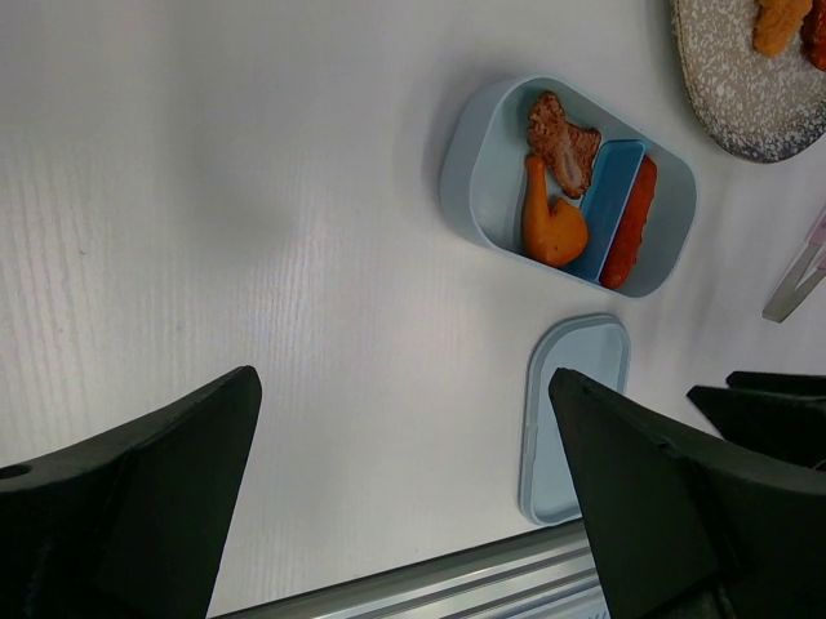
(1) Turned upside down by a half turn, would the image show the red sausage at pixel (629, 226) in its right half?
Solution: no
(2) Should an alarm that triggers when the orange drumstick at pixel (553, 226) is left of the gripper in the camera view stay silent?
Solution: yes
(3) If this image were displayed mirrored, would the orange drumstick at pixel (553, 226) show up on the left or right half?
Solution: left
